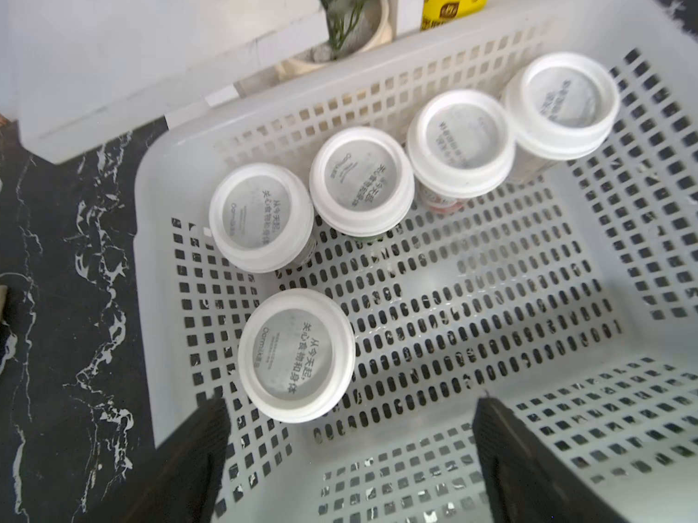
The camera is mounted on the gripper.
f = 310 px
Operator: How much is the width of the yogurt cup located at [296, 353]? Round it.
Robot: 7 centimetres
